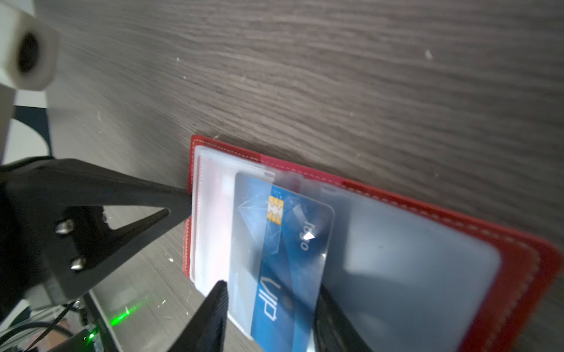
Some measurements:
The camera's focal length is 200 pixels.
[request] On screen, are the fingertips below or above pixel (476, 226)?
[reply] The fingertips appear below pixel (476, 226) in the camera image.
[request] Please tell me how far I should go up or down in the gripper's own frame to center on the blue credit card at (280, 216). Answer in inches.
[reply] Shift 1.4 inches up.
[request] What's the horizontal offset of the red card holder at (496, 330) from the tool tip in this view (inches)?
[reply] I'd say 2.9 inches right.
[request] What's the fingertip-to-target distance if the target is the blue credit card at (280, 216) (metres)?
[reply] That's about 0.036 metres.
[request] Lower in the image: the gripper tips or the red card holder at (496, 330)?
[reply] The red card holder at (496, 330) is lower in the image.
